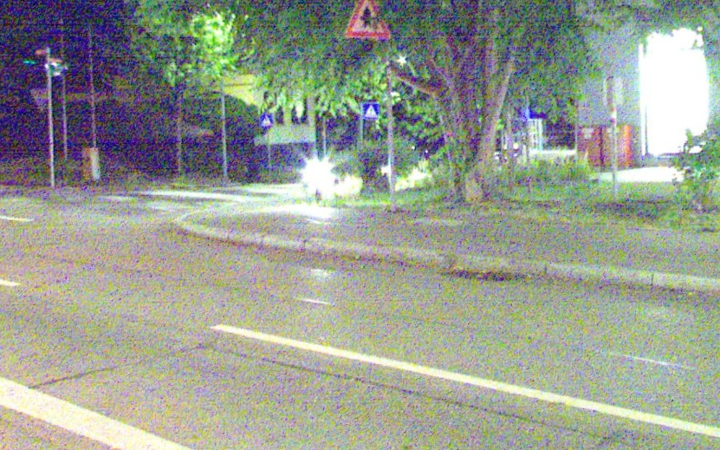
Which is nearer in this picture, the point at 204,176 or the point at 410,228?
the point at 410,228

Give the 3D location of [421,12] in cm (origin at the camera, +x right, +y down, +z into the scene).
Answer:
(89, -298, 1224)

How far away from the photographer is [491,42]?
12.7 meters

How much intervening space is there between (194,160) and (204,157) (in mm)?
571

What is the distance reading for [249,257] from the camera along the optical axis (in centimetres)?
1002

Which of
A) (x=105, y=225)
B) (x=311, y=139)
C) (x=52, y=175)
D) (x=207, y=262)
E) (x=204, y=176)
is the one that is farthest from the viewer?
(x=311, y=139)

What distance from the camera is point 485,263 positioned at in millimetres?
8776

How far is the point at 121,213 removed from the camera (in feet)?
57.9

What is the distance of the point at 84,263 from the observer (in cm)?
1024

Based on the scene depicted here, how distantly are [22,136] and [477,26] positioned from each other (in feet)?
122

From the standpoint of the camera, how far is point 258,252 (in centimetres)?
1065

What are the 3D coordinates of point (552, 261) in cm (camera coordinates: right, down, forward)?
(187, 34, 839)

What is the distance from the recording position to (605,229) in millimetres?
10202

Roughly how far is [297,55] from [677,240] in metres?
7.46

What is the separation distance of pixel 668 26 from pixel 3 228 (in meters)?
10.9

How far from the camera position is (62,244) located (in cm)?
1214

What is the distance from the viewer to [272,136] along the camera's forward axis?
4479cm

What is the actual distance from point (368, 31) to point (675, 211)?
4.82 metres

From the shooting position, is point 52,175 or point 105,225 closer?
point 105,225

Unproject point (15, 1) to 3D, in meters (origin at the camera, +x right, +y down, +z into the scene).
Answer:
(-13.50, -8.56, 33.99)

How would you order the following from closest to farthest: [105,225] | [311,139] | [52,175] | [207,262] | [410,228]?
[207,262], [410,228], [105,225], [52,175], [311,139]

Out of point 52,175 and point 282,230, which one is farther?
point 52,175

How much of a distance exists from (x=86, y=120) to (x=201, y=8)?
3213 centimetres
